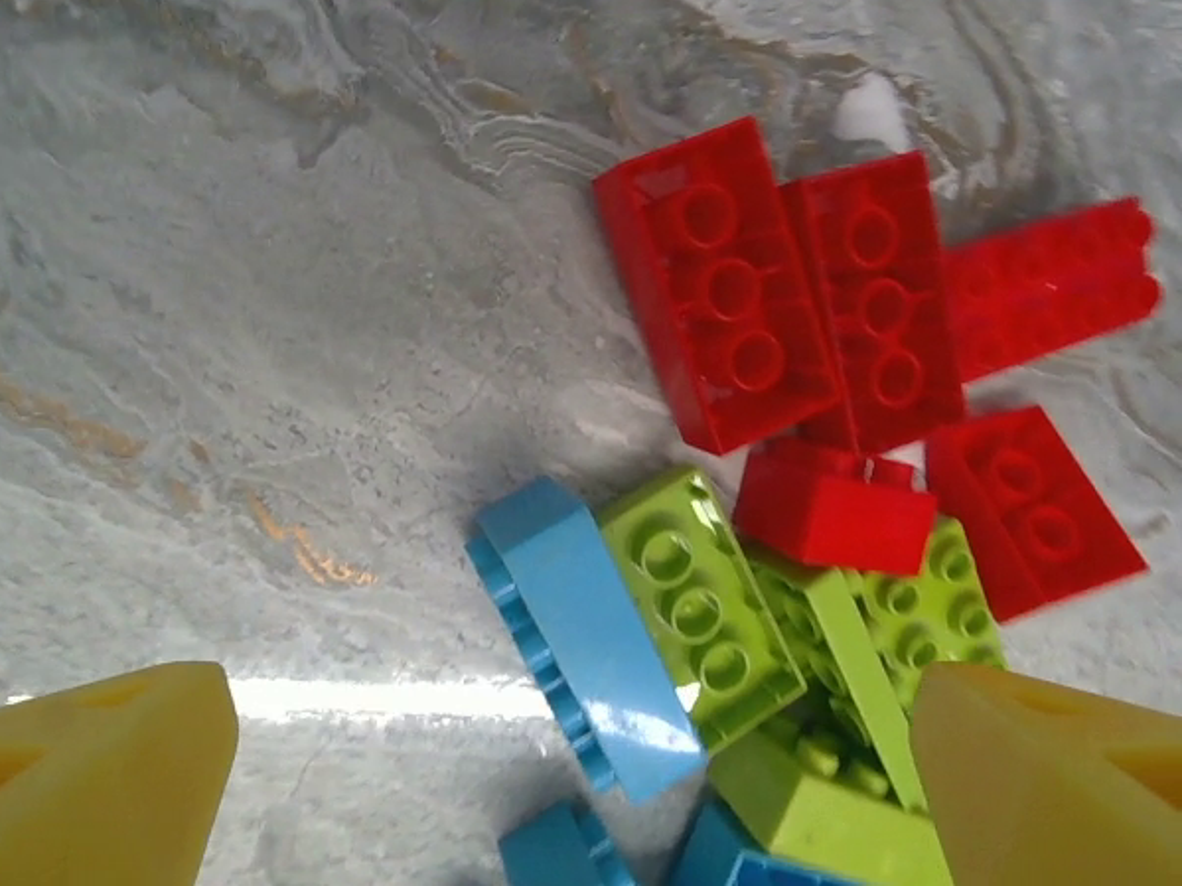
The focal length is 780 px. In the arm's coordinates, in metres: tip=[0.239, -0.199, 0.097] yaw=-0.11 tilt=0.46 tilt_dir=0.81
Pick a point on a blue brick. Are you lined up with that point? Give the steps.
Blue brick: at (581, 630)
Going straight down, the gripper lands at: (478, 564)
Offset right in the image ~ 0.018 m
Offset up in the image ~ -0.012 m
Image right, in the arm's axes = (cos(yaw), sin(yaw)) = (cos(-0.11), sin(-0.11)) = (0.994, -0.110)
Image up, in the arm's axes = (-sin(yaw), cos(yaw)) = (0.110, 0.994)
Move = offset right * image right + offset up * image up = 0.018 * (0.994, -0.110) + (-0.012) * (0.110, 0.994) = (0.017, -0.014) m
Goal = tip + move = (0.239, -0.199) + (0.017, -0.014) = (0.256, -0.213) m
Length of the move = sqrt(0.017**2 + (-0.014)**2) = 0.022 m
Lined up (within 0.02 m)? 0.022 >= 0.02, so no
